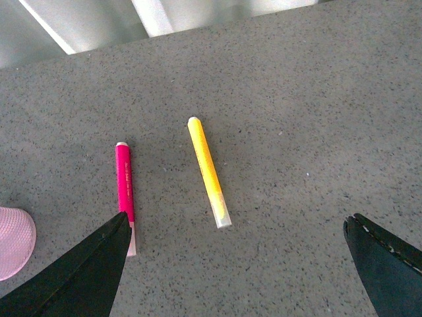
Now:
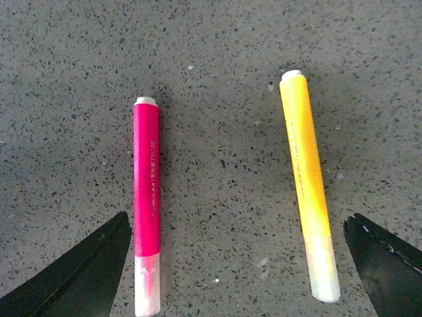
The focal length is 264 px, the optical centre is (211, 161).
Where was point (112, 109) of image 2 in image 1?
[105, 152]
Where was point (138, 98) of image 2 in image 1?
[117, 143]
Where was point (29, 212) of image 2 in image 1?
[59, 216]
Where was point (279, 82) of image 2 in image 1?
[187, 123]
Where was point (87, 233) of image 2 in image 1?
[93, 221]
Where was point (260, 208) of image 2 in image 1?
[186, 188]
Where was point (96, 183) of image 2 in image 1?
[97, 193]
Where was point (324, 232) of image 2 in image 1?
[217, 191]
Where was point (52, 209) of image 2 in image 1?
[72, 212]
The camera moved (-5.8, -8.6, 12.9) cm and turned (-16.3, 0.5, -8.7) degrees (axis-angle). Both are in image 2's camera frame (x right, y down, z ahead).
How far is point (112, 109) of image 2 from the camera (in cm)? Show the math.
Same point in image 1: (105, 152)
Lens distortion: small
Without the rotation = (105, 152) rotated by (16.3, -0.5, 8.7) degrees = (104, 56)
Shift in y = 56 − 109 = -53 px
Pixels from centre = 56 − 161 = -105 px
Depth = (focal length × move down − pixels from centre × move ahead) ÷ shift = (264 × (-8.6) − (-105) × 12.9) ÷ (-53) = (-2270.4 − (-1354.5)) ÷ (-53) = -915.9 ÷ (-53) = 17.3 cm
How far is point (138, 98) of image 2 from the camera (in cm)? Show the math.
Same point in image 1: (117, 143)
Lens distortion: small
Without the rotation = (117, 143) rotated by (16.3, -0.5, 8.7) degrees = (118, 48)
Shift in y = 48 − 98 = -50 px
Pixels from centre = 48 − 161 = -113 px
Depth = (focal length × move down − pixels from centre × move ahead) ÷ shift = (264 × (-8.6) − (-113) × 12.9) ÷ (-50) = (-2270.4 − (-1457.7)) ÷ (-50) = -812.7 ÷ (-50) = 16.3 cm
